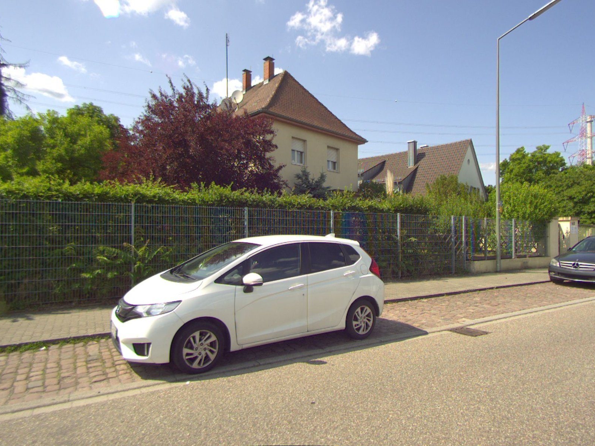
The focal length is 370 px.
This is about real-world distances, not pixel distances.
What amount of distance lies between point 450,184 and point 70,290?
658 inches

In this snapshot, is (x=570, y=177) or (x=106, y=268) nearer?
(x=106, y=268)

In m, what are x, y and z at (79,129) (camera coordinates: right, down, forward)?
(-11.88, -4.87, 19.79)

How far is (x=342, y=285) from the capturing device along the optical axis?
5.33m

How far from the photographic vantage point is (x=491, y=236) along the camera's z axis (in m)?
16.7

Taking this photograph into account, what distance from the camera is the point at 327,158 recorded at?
2257 centimetres

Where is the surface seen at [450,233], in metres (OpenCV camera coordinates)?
(5.24, 0.36, 12.65)

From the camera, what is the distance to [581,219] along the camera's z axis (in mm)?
22270

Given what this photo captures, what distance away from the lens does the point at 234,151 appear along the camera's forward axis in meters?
14.0

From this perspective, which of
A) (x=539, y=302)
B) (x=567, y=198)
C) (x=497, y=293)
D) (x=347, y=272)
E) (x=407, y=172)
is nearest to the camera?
(x=347, y=272)

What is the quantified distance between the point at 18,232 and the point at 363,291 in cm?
649

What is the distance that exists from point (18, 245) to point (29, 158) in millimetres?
14295

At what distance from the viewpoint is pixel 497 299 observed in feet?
27.2

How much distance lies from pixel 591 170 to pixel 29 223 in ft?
92.6

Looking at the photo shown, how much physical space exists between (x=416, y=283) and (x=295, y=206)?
12.5ft

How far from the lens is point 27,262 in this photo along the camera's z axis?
6.92m

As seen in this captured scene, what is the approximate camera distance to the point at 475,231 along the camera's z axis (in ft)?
44.6

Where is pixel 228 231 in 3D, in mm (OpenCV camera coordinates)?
(-1712, 202, 8990)

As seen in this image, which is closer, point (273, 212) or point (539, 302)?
point (539, 302)

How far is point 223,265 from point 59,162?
18212 mm

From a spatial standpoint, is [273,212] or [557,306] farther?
[273,212]

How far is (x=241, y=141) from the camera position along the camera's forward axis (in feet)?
43.4

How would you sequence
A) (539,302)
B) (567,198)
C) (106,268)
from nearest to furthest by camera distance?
(106,268)
(539,302)
(567,198)
